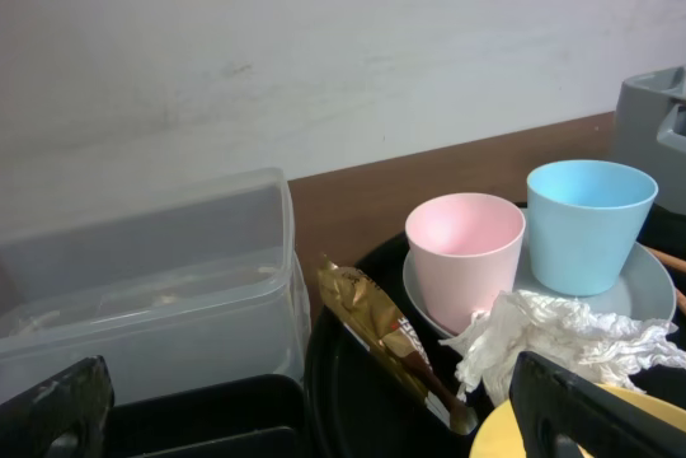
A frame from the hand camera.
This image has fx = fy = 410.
If I tell a helper to swap the white tissue with the brown snack wrapper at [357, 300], in which direction would they carry the white tissue across the image, right or left? -> left
Working right-to-left across the frame, which of the pink cup and the white tissue gets handled last, the pink cup or the white tissue? -> the pink cup
Would the test x < width / 2 evaluate to true for the pale plate at [639, 298]? -> no
